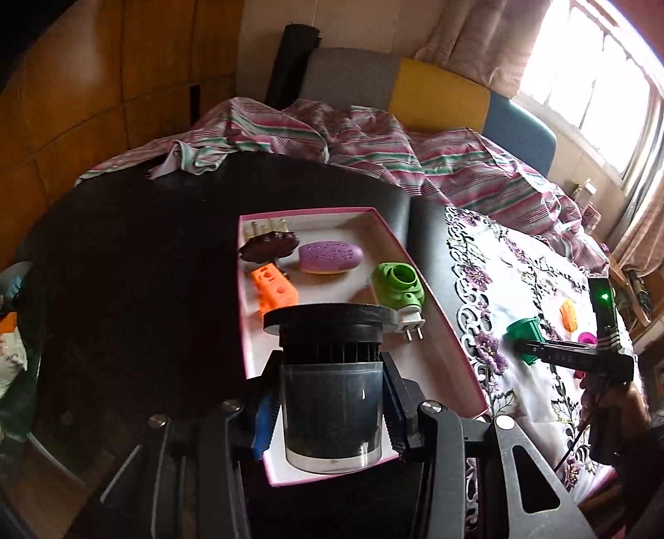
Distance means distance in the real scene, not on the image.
Calculate the distance from the spot at (285, 460) to the spot at (422, 141).
Answer: About 0.887 meters.
At what distance from the camera does the spot at (504, 182) appear?
Answer: About 0.573 meters from the camera.
At what distance from the camera does the spot at (421, 184) appear?
Answer: It's roughly 0.625 meters from the lens.
The spot at (160, 309) and the spot at (422, 141): which one is nearer to the camera?
Answer: Looks like the spot at (160, 309).
Depth to the spot at (278, 85), please.
Answer: The spot at (278, 85) sits about 0.862 meters away.
The spot at (285, 460) vs the spot at (532, 327): is the first one farther from the camera?
Answer: Nope.
